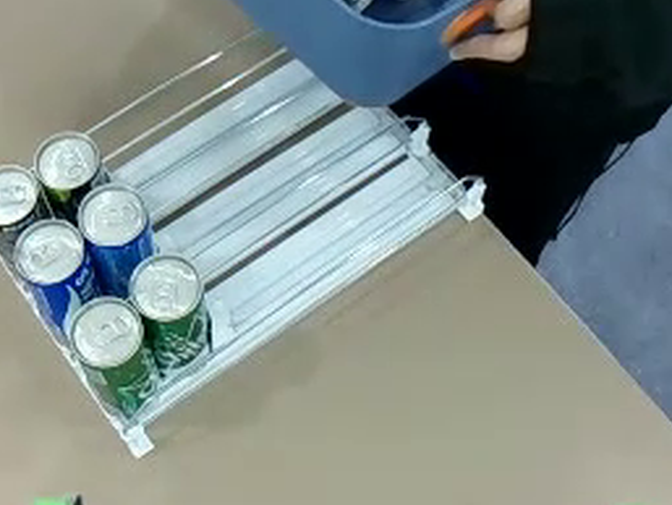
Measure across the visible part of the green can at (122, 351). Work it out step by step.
Physical size ≈ 4.6 cm
Edge pixels: (85, 371), (144, 341)
Size in pixels = √((144 − 85)² + (371 − 341)²) = 66 px
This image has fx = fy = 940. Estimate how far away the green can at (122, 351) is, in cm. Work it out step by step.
Distance = focal length × physical size / size in pixels = 940 × 4.6 / 66 = 65.5 cm
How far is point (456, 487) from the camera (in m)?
0.74
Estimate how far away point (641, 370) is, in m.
1.77
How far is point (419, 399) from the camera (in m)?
0.78
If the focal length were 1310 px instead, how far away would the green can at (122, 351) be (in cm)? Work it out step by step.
Distance = focal length × physical size / size in pixels = 1310 × 4.6 / 66 = 91.3 cm
